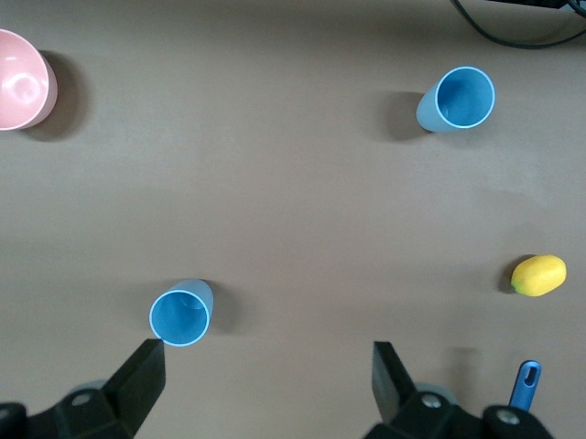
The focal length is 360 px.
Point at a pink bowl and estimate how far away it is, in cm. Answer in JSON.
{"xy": [27, 77], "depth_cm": 52.4}
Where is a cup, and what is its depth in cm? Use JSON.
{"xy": [179, 315], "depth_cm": 53.7}
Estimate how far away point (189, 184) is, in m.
0.555
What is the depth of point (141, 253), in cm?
56.5
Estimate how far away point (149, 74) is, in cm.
53.7
